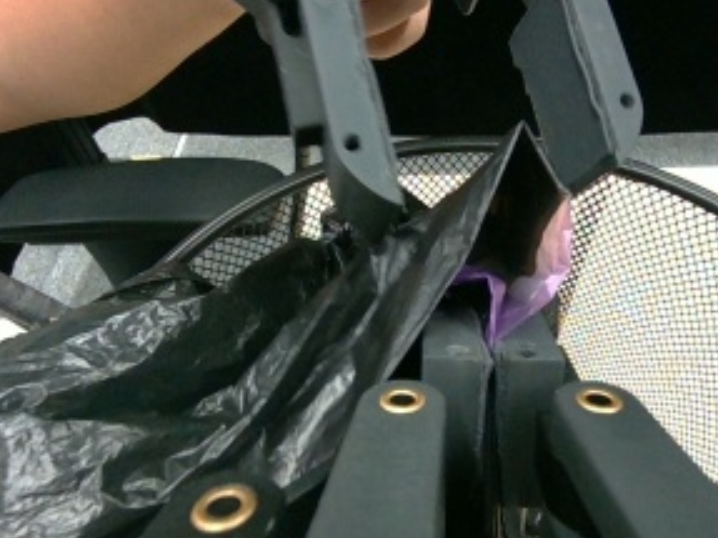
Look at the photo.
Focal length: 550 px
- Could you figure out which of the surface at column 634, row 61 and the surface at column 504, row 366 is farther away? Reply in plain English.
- The surface at column 634, row 61 is further.
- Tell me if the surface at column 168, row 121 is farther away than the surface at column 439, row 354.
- Yes
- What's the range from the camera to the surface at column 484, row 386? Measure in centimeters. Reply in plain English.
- Depth: 7.9cm.
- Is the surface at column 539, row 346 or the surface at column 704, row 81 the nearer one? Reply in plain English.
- Should be the surface at column 539, row 346.
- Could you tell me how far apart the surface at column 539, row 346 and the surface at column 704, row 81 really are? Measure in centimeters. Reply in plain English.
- Approximately 153.6cm.
